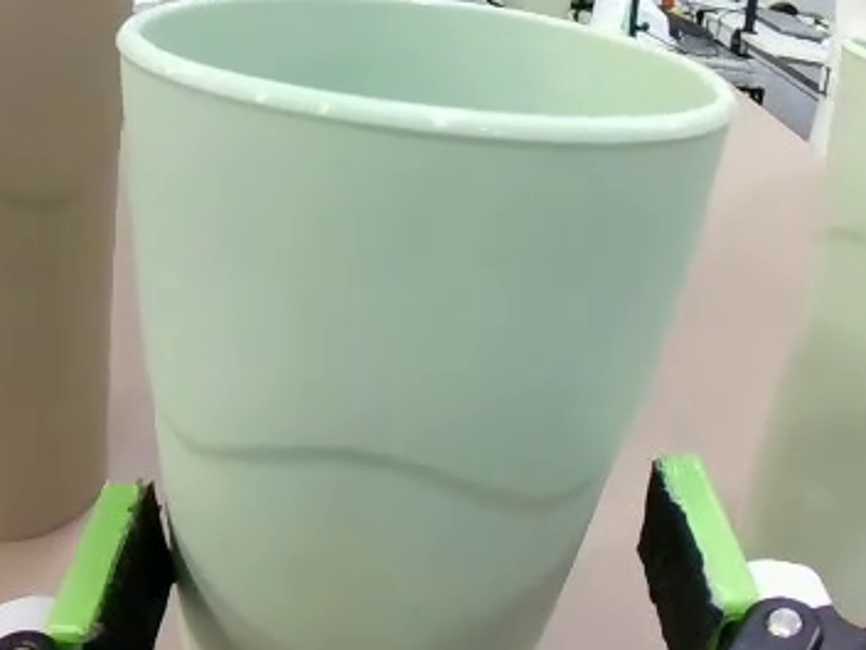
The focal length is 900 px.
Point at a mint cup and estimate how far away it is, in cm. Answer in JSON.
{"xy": [419, 210], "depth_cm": 9.1}
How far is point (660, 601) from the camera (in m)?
0.116
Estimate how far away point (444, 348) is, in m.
0.098
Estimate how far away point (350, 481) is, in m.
0.108
